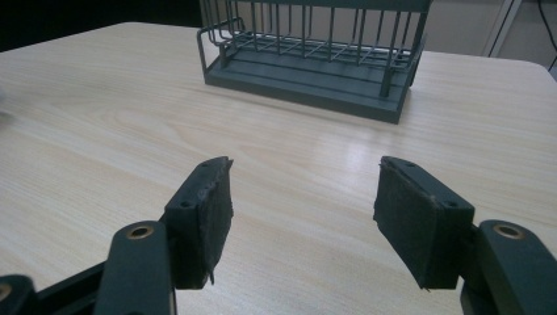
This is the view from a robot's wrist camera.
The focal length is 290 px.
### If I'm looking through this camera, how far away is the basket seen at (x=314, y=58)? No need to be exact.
Somewhere near 13 inches.

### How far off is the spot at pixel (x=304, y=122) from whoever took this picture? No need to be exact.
Roughly 11 inches.

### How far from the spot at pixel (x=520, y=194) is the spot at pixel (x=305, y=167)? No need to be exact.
Roughly 6 inches in a straight line.

